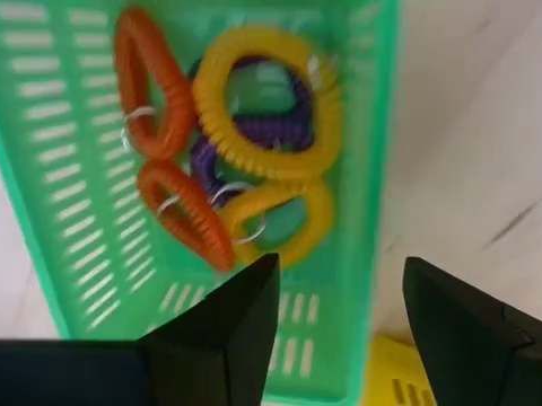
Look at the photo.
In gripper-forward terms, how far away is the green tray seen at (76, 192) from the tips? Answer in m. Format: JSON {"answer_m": 0.039}
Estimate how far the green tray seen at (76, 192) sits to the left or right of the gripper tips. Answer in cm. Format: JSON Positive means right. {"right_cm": -10.0}
